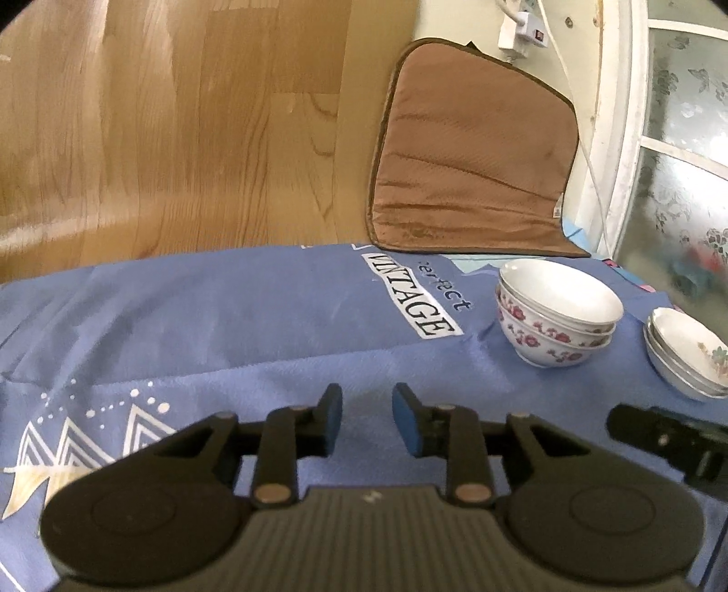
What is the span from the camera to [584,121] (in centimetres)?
47.3

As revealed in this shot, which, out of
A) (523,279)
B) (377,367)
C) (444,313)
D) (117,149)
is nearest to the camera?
(377,367)

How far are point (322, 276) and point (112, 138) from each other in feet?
1.109

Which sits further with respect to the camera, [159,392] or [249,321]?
[249,321]

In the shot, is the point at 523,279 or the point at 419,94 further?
the point at 419,94

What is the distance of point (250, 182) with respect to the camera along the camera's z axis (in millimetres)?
388

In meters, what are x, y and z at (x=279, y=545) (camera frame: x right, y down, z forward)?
(-0.015, 0.038, 0.044)

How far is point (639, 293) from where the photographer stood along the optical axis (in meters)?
0.343

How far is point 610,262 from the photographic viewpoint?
17.63 inches

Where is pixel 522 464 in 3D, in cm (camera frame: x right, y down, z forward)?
(3.7, 3.7, 7.2)

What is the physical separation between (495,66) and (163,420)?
21.29 inches

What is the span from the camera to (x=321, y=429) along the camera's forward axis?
9.5 centimetres

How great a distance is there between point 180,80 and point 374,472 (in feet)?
1.452

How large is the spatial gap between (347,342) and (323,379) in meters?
0.039

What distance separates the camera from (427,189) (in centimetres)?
44.2

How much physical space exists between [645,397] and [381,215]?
14.57 inches

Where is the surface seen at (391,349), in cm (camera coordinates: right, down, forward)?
(1.2, 2.4, 21.7)

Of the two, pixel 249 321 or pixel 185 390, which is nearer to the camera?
pixel 185 390

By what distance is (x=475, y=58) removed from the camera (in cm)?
35.5

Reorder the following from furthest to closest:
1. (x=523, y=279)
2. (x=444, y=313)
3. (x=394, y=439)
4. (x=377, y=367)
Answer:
(x=444, y=313) > (x=523, y=279) > (x=377, y=367) > (x=394, y=439)

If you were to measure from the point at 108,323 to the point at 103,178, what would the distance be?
0.249m

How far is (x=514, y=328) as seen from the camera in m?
0.195

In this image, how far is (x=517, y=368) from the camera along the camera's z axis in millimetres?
212
